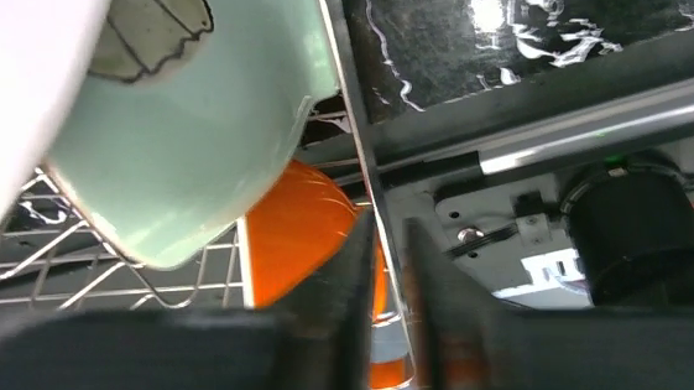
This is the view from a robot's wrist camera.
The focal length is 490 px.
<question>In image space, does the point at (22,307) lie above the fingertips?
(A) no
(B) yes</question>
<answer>(A) no</answer>
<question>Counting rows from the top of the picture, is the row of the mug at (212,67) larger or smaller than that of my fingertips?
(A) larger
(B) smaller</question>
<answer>(B) smaller</answer>
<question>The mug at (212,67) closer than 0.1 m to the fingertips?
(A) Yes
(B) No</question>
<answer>(A) Yes</answer>
